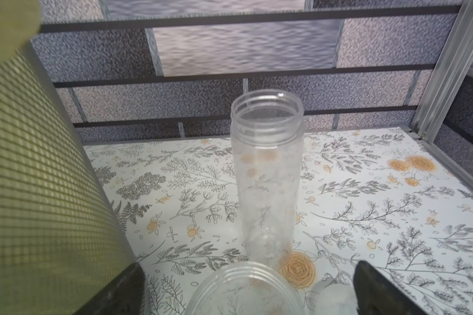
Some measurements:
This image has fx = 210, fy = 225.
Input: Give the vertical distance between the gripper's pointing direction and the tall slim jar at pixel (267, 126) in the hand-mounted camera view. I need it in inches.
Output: 1.6 inches up.
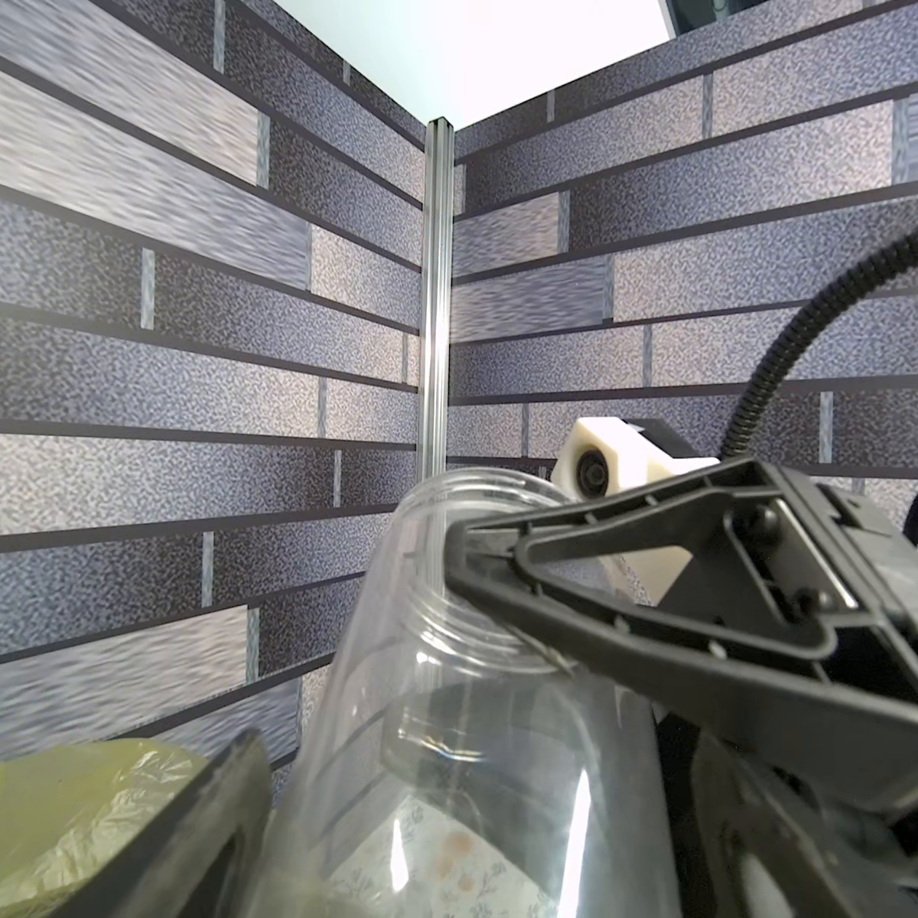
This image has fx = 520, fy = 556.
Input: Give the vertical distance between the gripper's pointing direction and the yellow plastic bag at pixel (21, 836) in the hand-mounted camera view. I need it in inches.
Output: 3.9 inches down.
